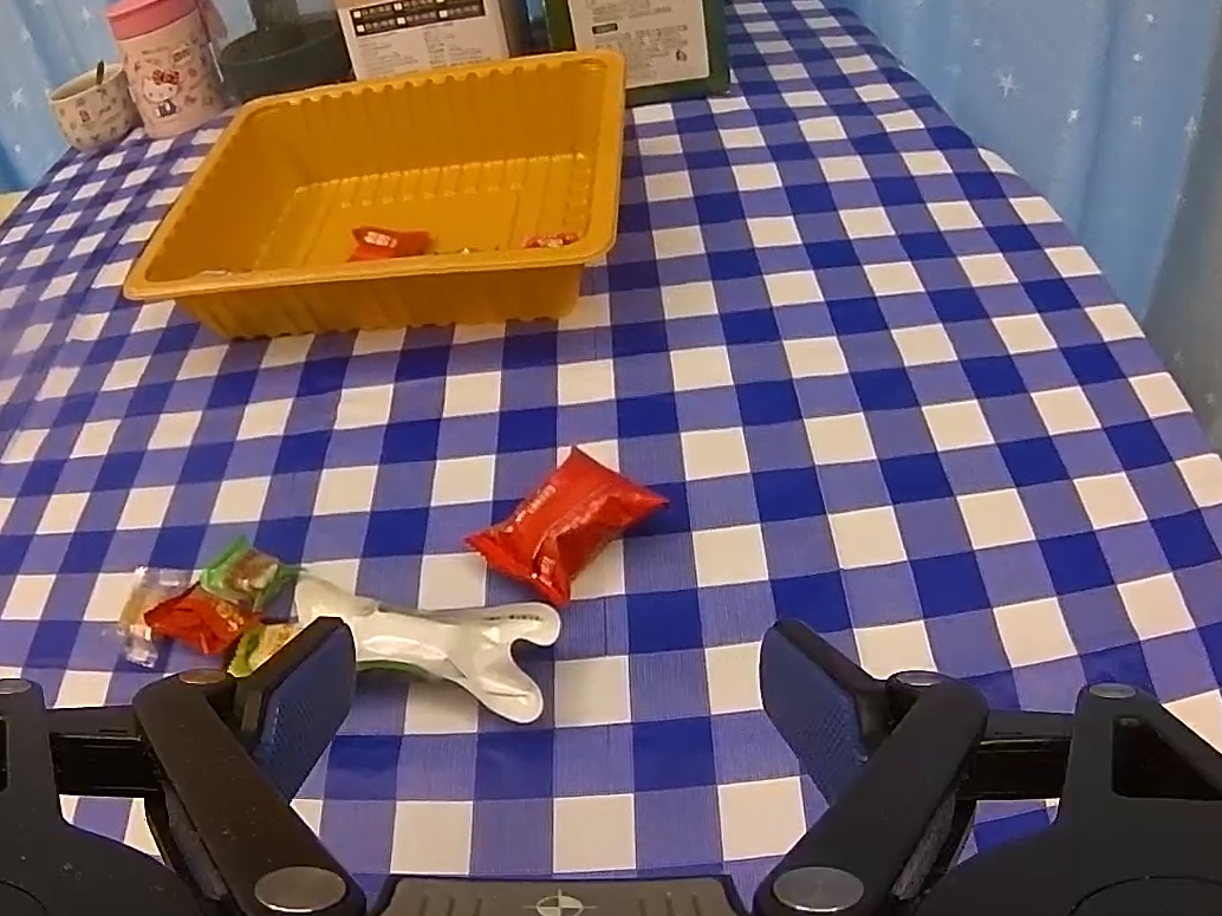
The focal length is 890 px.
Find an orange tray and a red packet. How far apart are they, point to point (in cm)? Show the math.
Orange tray: pixel (485, 157), depth ≈ 56.9 cm
Red packet: pixel (583, 504), depth ≈ 33.5 cm
Difference in the image plane ≈ 21.5 cm
Depth difference = 56.9 − 33.5 = 23.4 cm
Straight-line distance = √(difference in the image plane² + depth difference²) = √(21.5² + 23.4²) = 31.8 cm
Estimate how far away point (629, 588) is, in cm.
33.6
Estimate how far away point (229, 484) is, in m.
0.411
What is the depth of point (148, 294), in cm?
43.3
